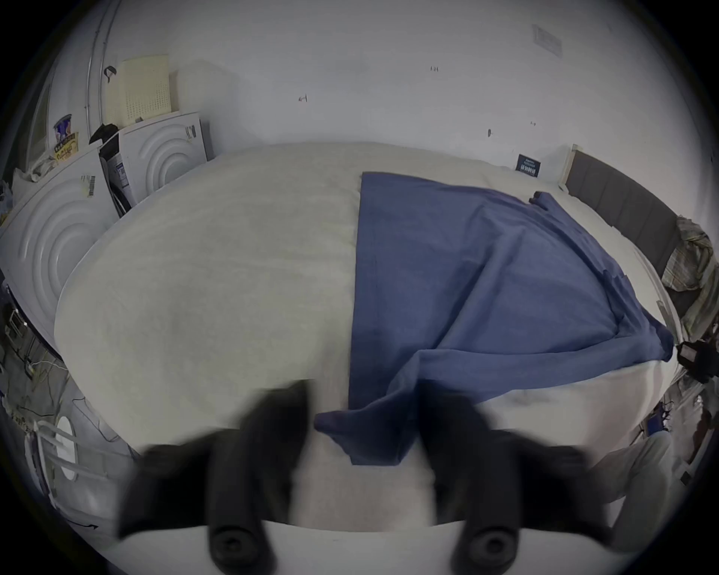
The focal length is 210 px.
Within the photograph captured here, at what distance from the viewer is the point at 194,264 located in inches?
8.19

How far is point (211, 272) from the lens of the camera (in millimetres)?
199

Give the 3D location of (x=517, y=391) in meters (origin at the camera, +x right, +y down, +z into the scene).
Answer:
(0.137, 0.089, 0.138)

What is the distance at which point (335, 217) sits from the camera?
0.279 metres

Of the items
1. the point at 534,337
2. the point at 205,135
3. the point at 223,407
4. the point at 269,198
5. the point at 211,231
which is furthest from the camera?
the point at 205,135

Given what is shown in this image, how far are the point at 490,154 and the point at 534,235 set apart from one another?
947 millimetres

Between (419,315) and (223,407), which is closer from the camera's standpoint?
(223,407)

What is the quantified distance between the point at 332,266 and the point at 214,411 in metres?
0.165

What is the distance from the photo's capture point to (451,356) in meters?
0.147

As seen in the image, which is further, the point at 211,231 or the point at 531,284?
the point at 211,231

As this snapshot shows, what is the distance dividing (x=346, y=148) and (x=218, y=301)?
29.57 inches

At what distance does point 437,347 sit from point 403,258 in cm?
10.3

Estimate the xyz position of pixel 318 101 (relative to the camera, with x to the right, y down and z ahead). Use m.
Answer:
(-0.208, -0.936, 0.787)

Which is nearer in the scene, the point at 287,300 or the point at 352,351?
the point at 352,351

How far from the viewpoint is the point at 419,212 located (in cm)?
29.6

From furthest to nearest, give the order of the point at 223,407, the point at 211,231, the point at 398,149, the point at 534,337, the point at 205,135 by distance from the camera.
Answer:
1. the point at 205,135
2. the point at 398,149
3. the point at 211,231
4. the point at 534,337
5. the point at 223,407

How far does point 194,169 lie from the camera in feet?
2.074

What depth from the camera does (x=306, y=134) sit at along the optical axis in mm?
914

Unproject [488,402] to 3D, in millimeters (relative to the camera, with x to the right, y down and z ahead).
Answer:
(102, 91, 134)

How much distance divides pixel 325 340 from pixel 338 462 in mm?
86

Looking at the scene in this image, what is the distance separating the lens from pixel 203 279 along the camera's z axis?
0.628ft

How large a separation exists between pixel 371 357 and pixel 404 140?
112.2 centimetres

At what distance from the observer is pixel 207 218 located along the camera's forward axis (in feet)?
0.942
